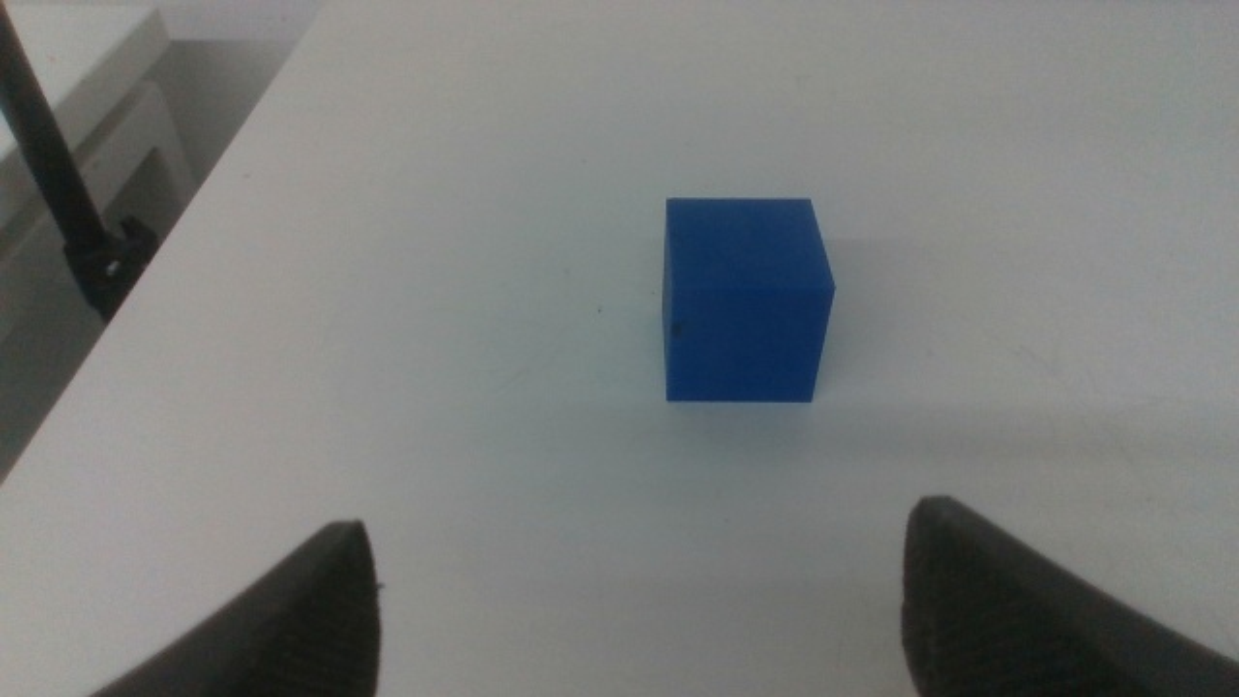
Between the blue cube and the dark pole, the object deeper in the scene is the dark pole.
